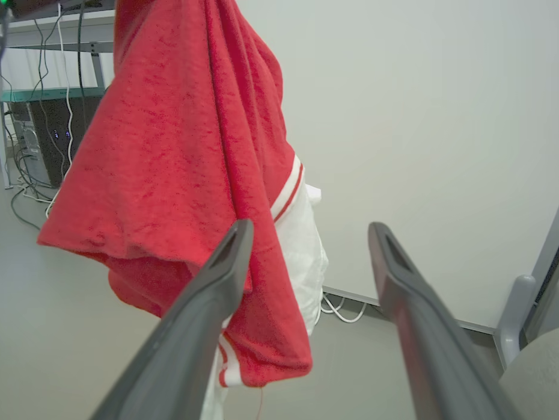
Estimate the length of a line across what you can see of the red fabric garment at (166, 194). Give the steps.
True span: about 12.7 cm
Endpoints: (56, 200), (297, 187)
Span in the image = sqrt((297 - 56)^2 + (200 - 187)^2) = 241 px
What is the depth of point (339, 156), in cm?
66.0
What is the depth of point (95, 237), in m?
0.126
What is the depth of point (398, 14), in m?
0.524
